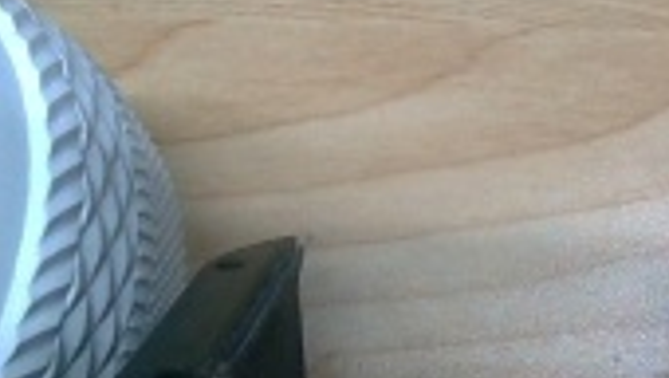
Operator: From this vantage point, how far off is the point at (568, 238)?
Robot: 4.7 in
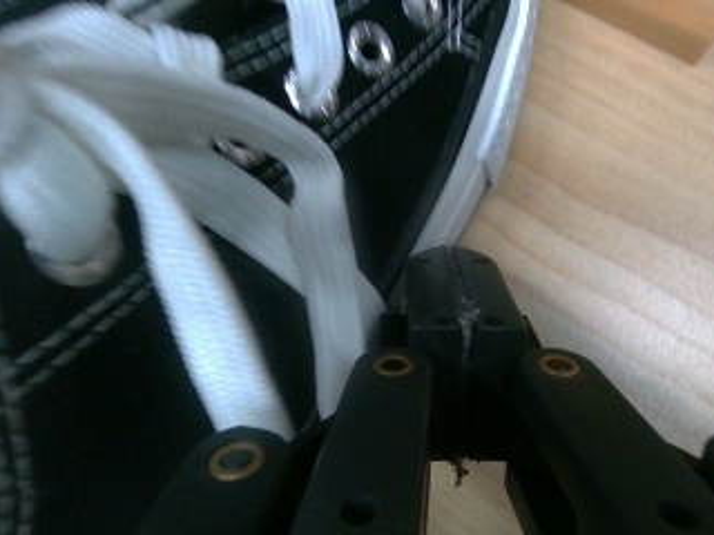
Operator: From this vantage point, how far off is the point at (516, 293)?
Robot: 4.8 in
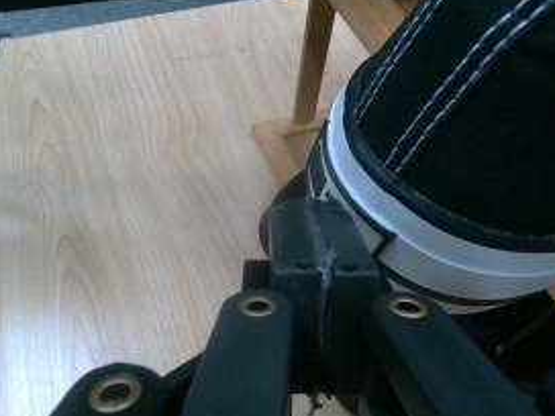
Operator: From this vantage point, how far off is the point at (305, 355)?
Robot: 3.3 in
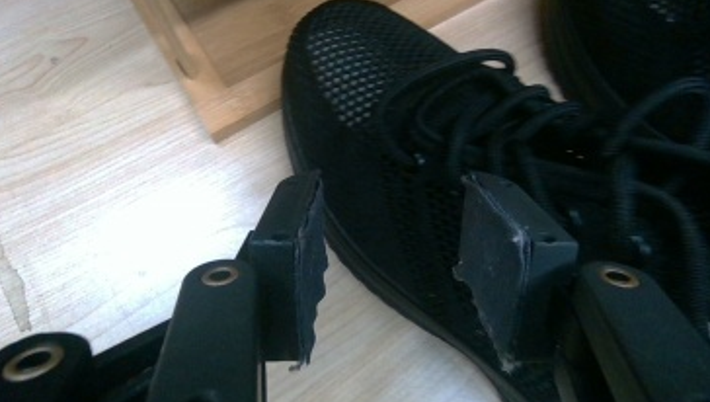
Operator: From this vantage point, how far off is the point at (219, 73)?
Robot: 9.1 in
